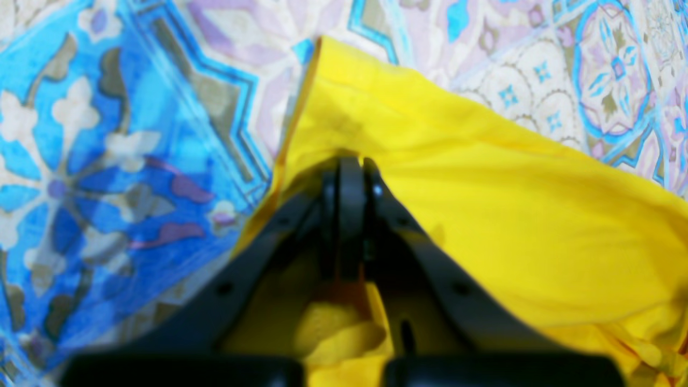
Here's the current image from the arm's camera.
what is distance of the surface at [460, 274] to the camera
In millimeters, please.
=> Estimated at 69 millimeters.
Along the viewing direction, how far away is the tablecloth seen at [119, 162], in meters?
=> Roughly 0.091 meters from the viewpoint.
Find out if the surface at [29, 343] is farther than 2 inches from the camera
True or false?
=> True
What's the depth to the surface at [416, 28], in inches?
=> Close to 4.8 inches.
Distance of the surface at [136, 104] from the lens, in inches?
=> It's 3.5 inches away.
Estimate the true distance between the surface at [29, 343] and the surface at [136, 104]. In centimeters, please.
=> roughly 8.3 centimeters
